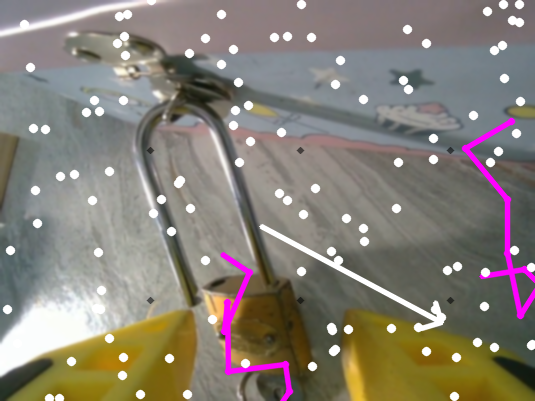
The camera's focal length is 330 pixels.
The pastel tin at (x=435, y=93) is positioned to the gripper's right.
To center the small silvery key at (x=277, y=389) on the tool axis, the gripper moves 0.2 cm to the right and 2.6 cm down.
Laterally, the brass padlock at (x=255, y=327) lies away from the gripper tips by 0.5 cm to the left.
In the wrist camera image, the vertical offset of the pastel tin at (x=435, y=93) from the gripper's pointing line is 6.5 cm up.
